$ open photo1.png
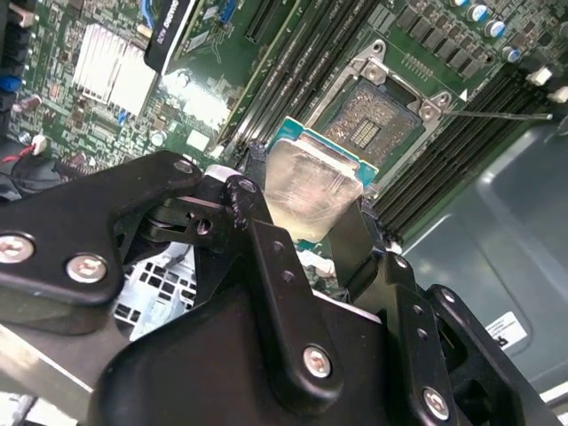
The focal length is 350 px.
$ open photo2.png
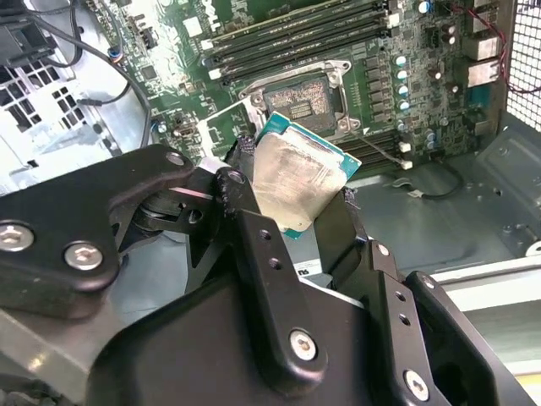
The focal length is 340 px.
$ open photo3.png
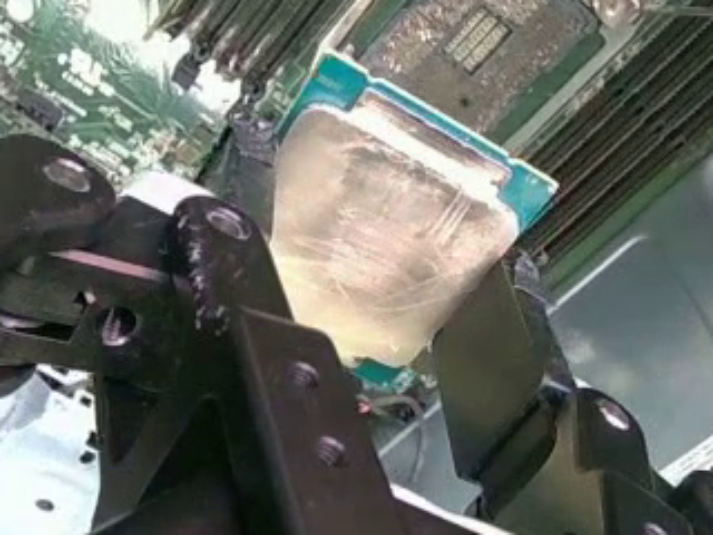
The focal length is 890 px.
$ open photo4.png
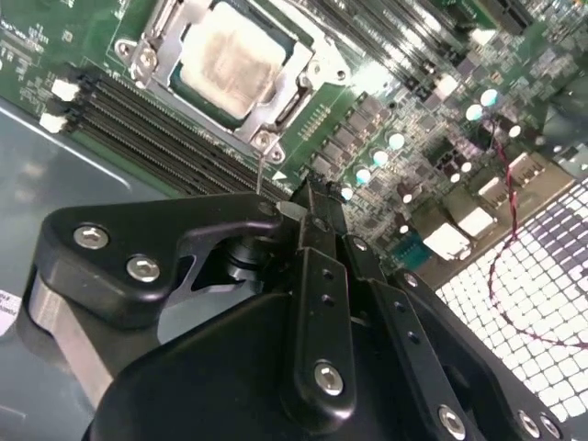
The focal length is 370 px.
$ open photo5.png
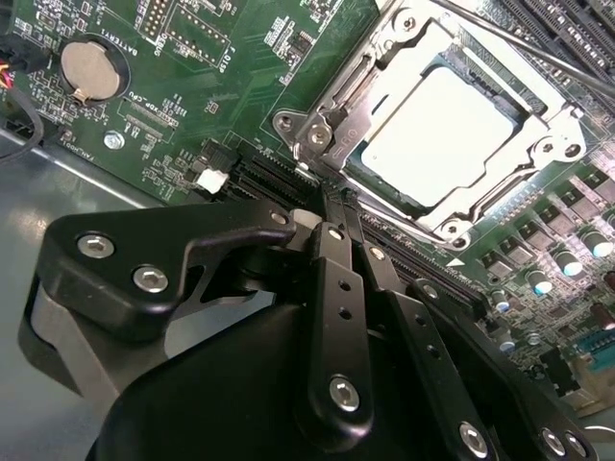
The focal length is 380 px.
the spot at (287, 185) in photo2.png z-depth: 0.148 m
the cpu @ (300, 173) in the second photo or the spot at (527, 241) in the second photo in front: The cpu @ (300, 173) in the second photo
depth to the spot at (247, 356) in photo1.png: 0.064 m
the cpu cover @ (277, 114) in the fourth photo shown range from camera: 0.191 m
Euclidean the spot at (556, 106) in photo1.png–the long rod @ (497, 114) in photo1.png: 0.035 m
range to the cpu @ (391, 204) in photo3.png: 0.144 m
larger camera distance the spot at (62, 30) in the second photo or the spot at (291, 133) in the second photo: The spot at (62, 30) in the second photo
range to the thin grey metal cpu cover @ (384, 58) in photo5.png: 0.123 m
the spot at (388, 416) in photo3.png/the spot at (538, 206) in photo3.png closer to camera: The spot at (538, 206) in photo3.png
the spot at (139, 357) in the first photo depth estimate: 0.055 m
